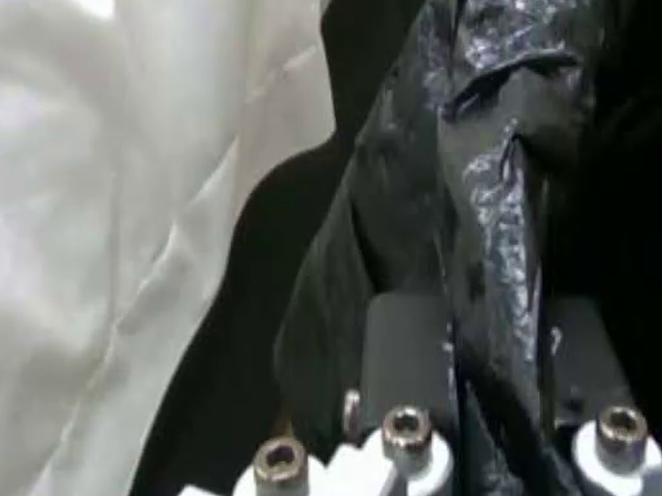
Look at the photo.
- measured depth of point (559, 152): 10.6 cm
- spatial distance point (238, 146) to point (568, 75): 17.4 cm
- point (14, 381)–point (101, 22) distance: 8.1 cm
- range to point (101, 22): 19.9 cm
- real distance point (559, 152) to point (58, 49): 14.4 cm
